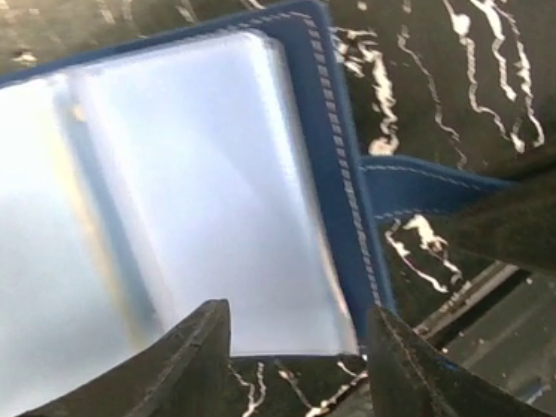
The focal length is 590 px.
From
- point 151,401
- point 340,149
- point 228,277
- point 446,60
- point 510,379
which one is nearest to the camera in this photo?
point 151,401

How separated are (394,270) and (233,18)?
0.426 feet

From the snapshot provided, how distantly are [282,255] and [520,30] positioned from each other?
0.479ft

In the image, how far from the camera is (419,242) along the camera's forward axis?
0.778ft

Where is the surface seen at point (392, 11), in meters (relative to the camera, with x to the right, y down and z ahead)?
(0.041, -0.069, 0.209)

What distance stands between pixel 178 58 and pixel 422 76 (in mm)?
105

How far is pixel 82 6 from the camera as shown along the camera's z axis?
0.171 meters

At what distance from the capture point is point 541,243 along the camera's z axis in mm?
133

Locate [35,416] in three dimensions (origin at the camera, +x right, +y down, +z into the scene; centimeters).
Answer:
(-3.1, 2.7, 7.5)

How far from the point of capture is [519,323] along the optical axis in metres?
0.277

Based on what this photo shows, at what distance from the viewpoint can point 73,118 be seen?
16.6 cm

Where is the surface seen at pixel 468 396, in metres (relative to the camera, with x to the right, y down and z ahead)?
(0.028, 0.028, 0.083)

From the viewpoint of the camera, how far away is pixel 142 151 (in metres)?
0.166

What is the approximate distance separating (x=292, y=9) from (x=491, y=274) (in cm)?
17.2

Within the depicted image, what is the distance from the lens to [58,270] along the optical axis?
173 millimetres

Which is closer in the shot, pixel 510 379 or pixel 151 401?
pixel 151 401

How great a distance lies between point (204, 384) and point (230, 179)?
2.39 inches

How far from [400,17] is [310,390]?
0.484 feet

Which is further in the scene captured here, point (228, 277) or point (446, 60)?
point (446, 60)

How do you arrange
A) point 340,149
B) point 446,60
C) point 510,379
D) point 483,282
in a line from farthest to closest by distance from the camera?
point 510,379, point 483,282, point 446,60, point 340,149

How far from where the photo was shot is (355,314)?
16.2 cm

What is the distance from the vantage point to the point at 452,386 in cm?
8.7

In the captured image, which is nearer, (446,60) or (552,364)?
(446,60)
